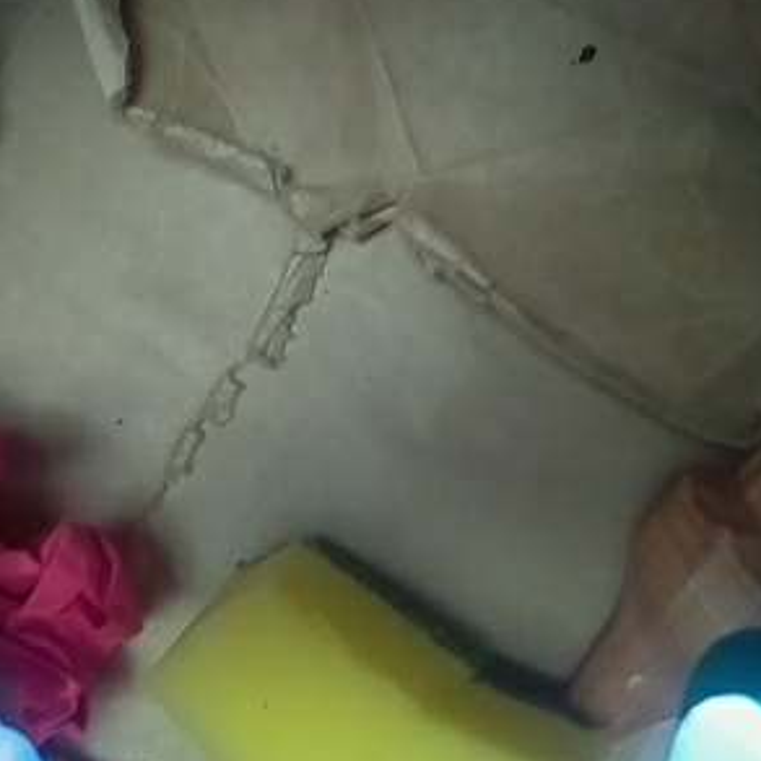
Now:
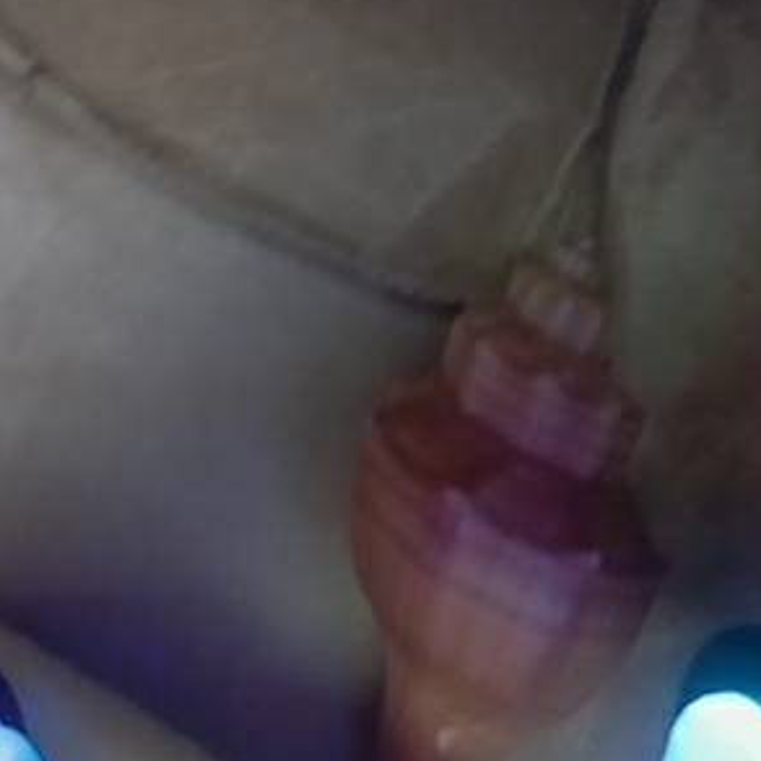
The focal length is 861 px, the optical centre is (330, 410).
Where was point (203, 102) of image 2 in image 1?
[574, 301]
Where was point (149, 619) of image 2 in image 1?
[498, 610]
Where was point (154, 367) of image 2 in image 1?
[522, 456]
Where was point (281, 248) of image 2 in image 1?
[609, 391]
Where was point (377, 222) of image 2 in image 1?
[674, 382]
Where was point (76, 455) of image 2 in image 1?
[468, 504]
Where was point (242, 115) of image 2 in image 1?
[597, 310]
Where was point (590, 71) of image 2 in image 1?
out of view
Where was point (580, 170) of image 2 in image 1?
out of view
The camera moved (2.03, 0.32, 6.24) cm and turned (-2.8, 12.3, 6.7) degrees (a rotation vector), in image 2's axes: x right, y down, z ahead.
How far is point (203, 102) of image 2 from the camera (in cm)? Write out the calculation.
In image 1: (574, 301)
Lens distortion: small
With the camera's turn undone = (574, 301) rotated by (2.8, -12.3, -6.7) degrees = (368, 246)
Parallax in x = 368 - 203 = 165 px
Pixels from centre = 368 - 330 = 38 px
Depth = (focal length * move right - pixels from centre * move ahead) / parallax = (861 * 2.03 - 38 * 6.24) / 165 = (1747.83 - 237.12) / 165 = 1510.71 / 165 = 9.2 cm
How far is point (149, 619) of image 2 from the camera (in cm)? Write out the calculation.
In image 1: (498, 610)
Lens distortion: small
With the camera's turn undone = (498, 610) rotated by (2.8, -12.3, -6.7) degrees = (330, 553)
Parallax in x = 330 - 149 = 181 px
Pixels from centre = 330 - 330 = 0 px
Depth = (focal length * move right - pixels from centre * move ahead) / parallax = (861 * 2.03 - 0 * 6.24) / 181 = (1747.83 - 0) / 181 = 1747.83 / 181 = 9.7 cm
